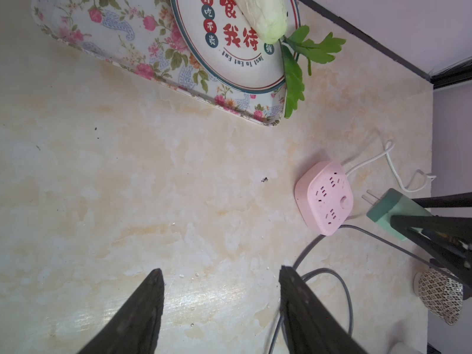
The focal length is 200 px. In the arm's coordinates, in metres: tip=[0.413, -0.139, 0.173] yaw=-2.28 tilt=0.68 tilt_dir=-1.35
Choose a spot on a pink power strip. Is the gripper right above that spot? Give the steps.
Pink power strip: at (322, 191)
Spot straight below the gripper: (163, 222)
Gap right in the image ≈ 0.241 m
Gap up in the image ≈ 0.031 m
Image right, in the arm's axes = (cos(yaw), sin(yaw)) = (cos(-2.28), sin(-2.28)) = (-0.651, -0.759)
Image up, in the arm's axes = (-sin(yaw), cos(yaw)) = (0.759, -0.651)
Move = gap right · image right + gap up · image up = 0.241 · (-0.651, -0.759) + 0.031 · (0.759, -0.651) = (-0.133, -0.203) m
New position = tip + move = (0.413, -0.139) + (-0.133, -0.203) = (0.280, -0.342) m
Length of the move = √((-0.133)² + (-0.203)²) = 0.243 m
Lined up (within 0.02 m)? 0.243 ≥ 0.02, so no
